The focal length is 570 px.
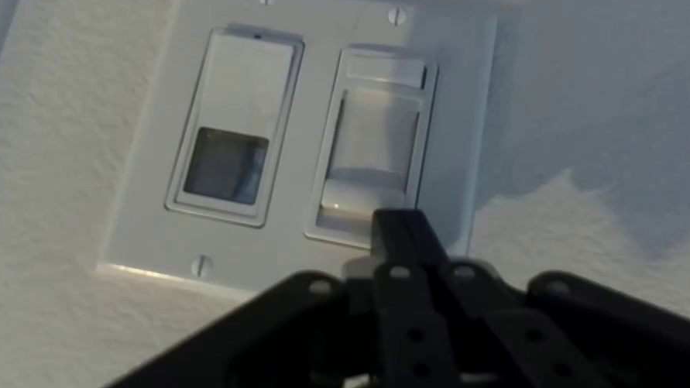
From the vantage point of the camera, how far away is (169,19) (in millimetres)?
198

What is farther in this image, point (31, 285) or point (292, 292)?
point (31, 285)

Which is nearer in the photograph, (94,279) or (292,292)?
(292,292)

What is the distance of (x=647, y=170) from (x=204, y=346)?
15.9 cm

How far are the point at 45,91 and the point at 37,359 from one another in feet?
0.30

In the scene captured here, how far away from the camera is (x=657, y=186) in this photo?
0.633 ft

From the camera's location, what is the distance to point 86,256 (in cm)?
18.0

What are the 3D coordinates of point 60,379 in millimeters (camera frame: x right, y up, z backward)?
(-89, -58, -171)

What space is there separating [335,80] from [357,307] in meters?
0.09

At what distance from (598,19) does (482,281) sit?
0.412ft

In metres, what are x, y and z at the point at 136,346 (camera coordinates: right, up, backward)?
(-0.066, -0.048, -0.175)

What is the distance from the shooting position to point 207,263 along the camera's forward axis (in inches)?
6.87

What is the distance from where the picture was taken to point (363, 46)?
0.19 meters

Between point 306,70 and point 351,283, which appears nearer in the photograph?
point 351,283

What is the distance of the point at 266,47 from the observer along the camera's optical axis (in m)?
0.19

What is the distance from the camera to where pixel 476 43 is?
19.6cm

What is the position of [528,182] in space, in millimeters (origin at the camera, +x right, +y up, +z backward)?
(59, 4, -191)

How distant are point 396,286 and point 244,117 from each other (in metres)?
0.09

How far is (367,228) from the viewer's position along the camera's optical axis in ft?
0.58

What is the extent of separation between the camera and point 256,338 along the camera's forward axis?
0.10 metres

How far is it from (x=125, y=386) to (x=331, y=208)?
9.9 centimetres
